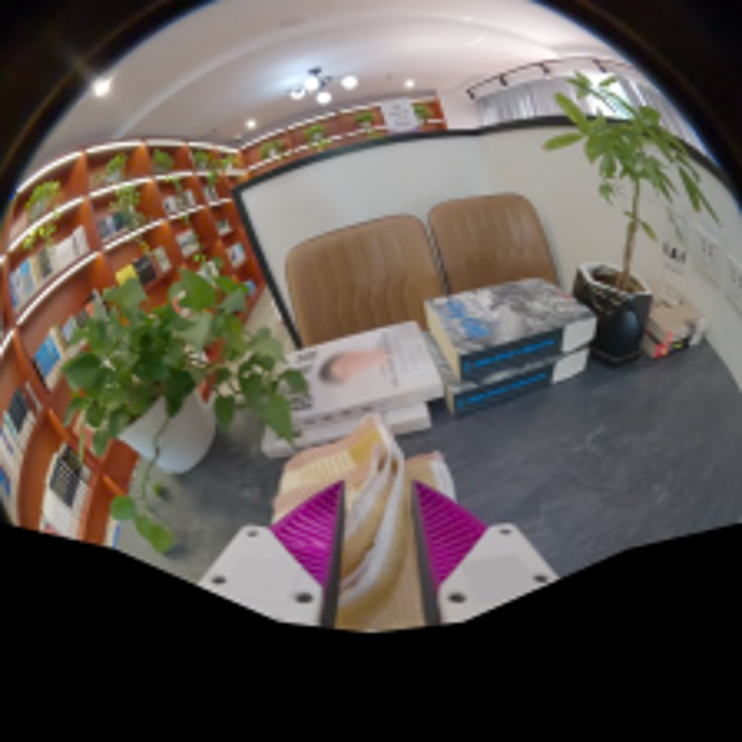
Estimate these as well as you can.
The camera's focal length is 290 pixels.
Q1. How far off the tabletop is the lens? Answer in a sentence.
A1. The lens's height over the tabletop is 10.8in.

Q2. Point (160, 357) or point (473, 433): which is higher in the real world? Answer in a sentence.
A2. The one that's higher is point (160, 357).

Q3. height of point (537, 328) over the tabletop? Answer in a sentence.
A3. Relative to the tabletop, the height of point (537, 328) is 3.4in.

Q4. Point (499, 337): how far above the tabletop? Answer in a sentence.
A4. Point (499, 337) is 3.3in above the tabletop.

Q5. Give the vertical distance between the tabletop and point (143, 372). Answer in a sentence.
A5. Point (143, 372) is 7.3in above the tabletop.

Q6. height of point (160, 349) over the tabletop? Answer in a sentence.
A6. Measured up from the tabletop, point (160, 349) is at 7.4in.

